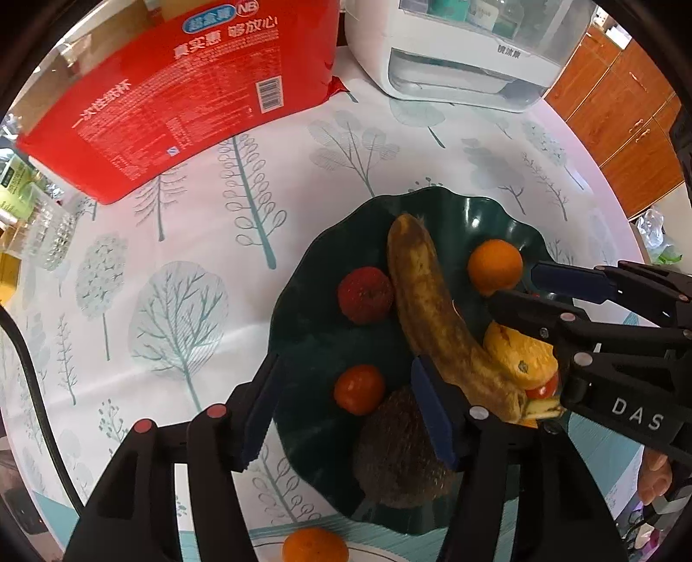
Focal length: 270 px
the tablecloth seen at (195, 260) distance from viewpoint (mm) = 180
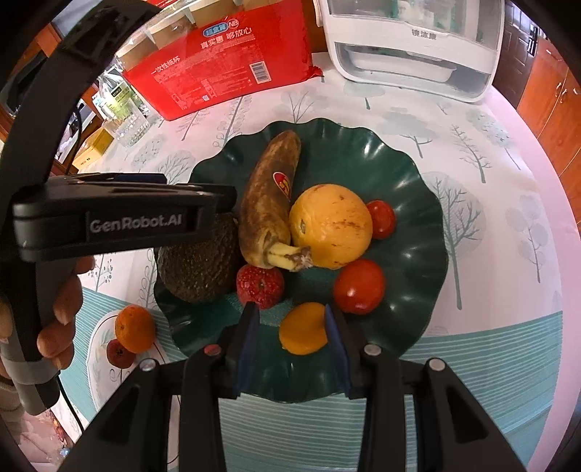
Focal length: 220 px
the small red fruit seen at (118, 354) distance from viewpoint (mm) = 153
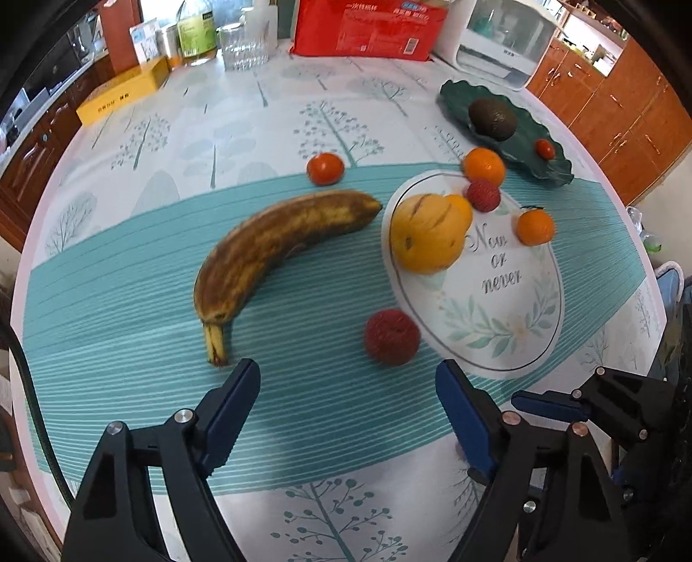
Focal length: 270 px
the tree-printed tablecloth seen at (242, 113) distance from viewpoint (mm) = 243
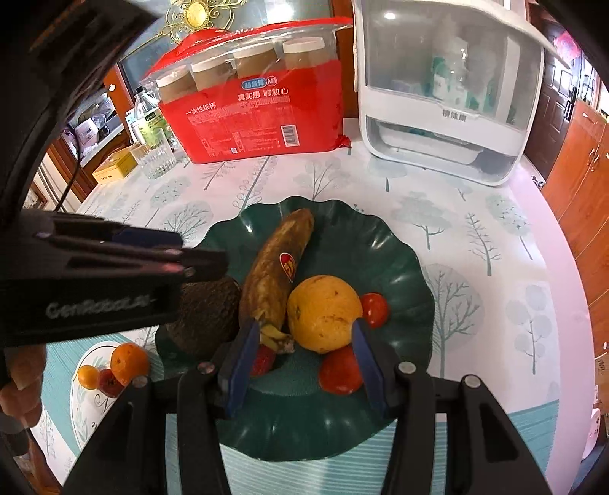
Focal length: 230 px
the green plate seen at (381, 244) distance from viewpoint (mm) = 205
